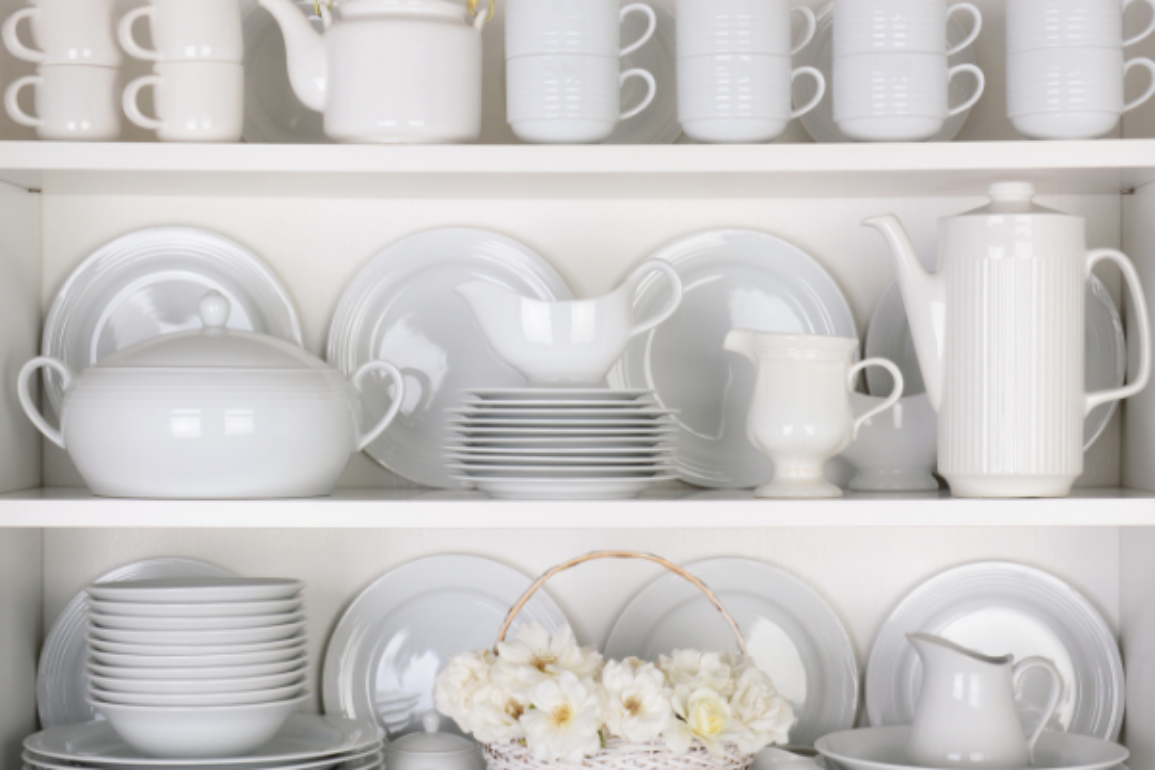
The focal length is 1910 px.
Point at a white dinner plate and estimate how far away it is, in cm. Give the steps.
Position in the image: (703, 330)
Edges: (678, 474), (765, 233)
Size in the image = √((765 − 678)² + (474 − 233)²) = 256 px
Physical size ≈ 25.3 cm
Depth = focal length × physical size ÷ size in the image = 1910 × 25.3 ÷ 256 = 188.8 cm
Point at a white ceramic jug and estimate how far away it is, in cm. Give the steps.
Position in the image: (1011, 341)
Edges: (1000, 183), (1023, 495)
Size in the image = √((1023 − 1000)² + (495 − 183)²) = 313 px
Physical size ≈ 27.2 cm
Depth = focal length × physical size ÷ size in the image = 1910 × 27.2 ÷ 313 = 166.0 cm
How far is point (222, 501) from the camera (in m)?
1.644
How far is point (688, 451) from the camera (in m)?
1.877
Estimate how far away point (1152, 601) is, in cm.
180.2
